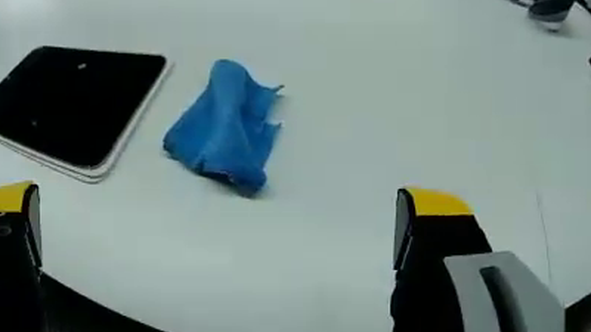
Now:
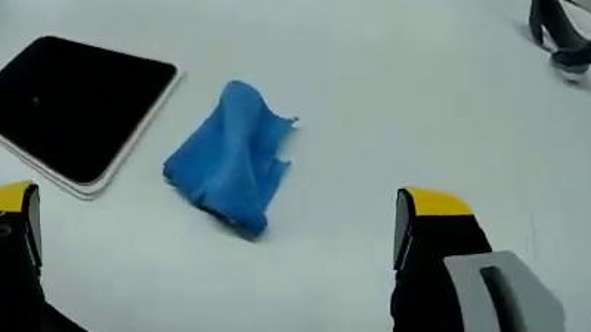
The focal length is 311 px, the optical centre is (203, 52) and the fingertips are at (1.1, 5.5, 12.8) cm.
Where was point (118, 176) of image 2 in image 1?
[121, 158]
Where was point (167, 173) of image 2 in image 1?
[167, 147]
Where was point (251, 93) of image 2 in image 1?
[238, 69]
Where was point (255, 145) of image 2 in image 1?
[245, 113]
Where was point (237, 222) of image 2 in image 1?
[236, 179]
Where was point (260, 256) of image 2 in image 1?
[262, 212]
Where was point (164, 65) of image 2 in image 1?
[154, 57]
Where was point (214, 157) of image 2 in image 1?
[209, 127]
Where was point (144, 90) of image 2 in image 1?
[137, 83]
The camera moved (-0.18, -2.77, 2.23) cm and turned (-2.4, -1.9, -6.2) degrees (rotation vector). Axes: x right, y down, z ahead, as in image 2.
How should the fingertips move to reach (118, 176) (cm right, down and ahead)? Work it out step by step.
Same point in image 1: (121, 158)
Lens distortion: too large to triangulate
Estimated depth ≈ 22.7 cm
Right of the camera ≈ -6.8 cm
Down from the camera ≈ 9.9 cm
Offset = (right, down, depth) - fingertips = (-6.8, 9.9, 22.7) - (1.1, 5.5, 12.8) = (-7.9, 4.4, 9.9) cm
If I closed now, would that point be between the fingertips? no
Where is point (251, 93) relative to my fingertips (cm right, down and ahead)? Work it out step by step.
Same point in image 1: (238, 69)
Lens distortion: small
With the camera's turn undone = (238, 69) rotated by (2.4, 1.9, 6.2) degrees = (247, 60)
Disparity in y = 60 - 93 = -33 px
Pixels from centre = 60 - 52 = 8 px
Depth = (focal length * move down - pixels from centre * move ahead) / disparity = (311 * (-2.77) - 8 * 2.23) / (-33) = (-861.47 - 17.84) / (-33) = -879.31 / (-33) = 26.6 cm
Right of the camera = (x - centre x) * depth / focal length = (251 - 203) * 26.6 / 311 = 4.1 cm
Down from the camera = (y - centre y) * depth / focal length = (93 - 52) * 26.6 / 311 = 3.5 cm
Offset = (right, down, depth) - fingertips = (4.1, 3.5, 26.6) - (1.1, 5.5, 12.8) = (3.0, -2.0, 13.8) cm
If I closed now, would that point be between the fingertips? no
